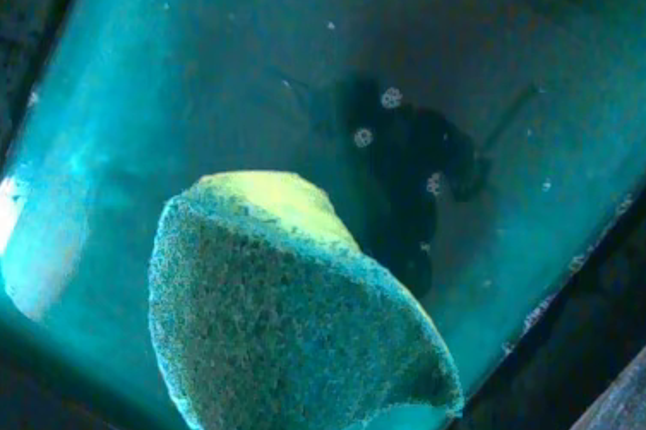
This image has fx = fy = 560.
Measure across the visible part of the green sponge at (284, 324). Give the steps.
Real size ≈ 3.9 cm
Opposite edges: (174, 397), (375, 264)
Apparent size = √((375 - 174)² + (397 - 264)²) = 241 px
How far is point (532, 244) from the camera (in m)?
0.166
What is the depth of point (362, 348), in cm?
7.9
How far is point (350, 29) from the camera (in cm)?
15.9
